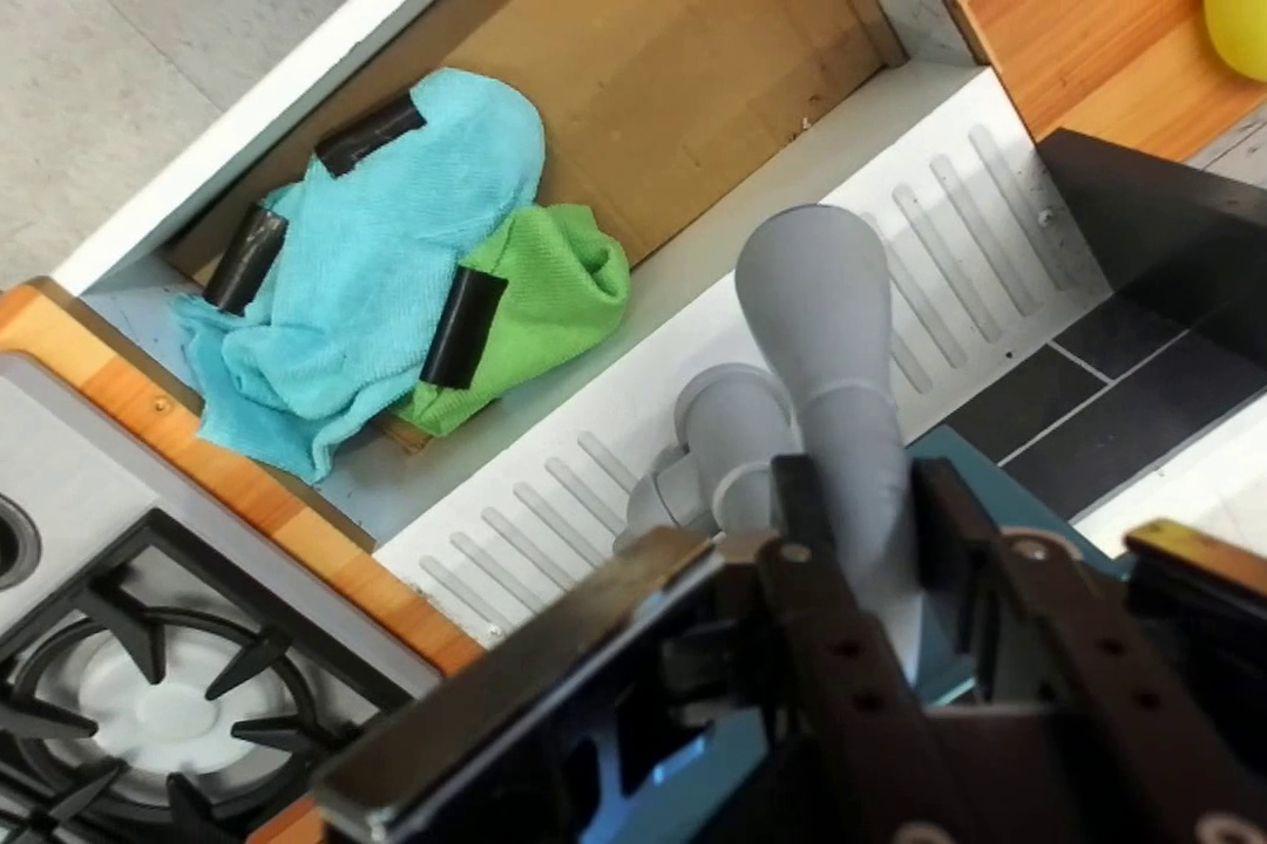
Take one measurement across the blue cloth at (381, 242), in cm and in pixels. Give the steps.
Actual size ~ 19.3 cm
Edges: (212, 441), (513, 89)
Size in pixels = sqrt((513 - 212)**2 + (441 - 89)**2) = 463 px
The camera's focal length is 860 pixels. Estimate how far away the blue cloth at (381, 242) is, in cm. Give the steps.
Distance = focal length * actual size / size in pixels = 860 * 19.3 / 463 = 35.8 cm
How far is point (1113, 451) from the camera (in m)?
0.321
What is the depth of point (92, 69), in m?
0.751
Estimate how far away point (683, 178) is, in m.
0.433
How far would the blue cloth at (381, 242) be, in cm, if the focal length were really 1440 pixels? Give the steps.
Distance = focal length * actual size / size in pixels = 1440 * 19.3 / 463 = 60.0 cm
